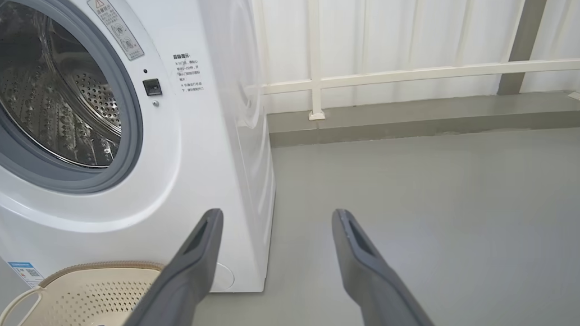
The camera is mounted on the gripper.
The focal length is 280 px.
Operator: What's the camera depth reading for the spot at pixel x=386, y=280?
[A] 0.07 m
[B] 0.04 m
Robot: [A] 0.07 m
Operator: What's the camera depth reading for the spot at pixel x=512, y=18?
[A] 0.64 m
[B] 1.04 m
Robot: [B] 1.04 m
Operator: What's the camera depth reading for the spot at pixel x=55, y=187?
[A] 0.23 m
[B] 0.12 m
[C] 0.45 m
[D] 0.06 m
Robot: [C] 0.45 m
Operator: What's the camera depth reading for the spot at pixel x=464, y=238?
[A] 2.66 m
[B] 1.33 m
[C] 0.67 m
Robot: [C] 0.67 m
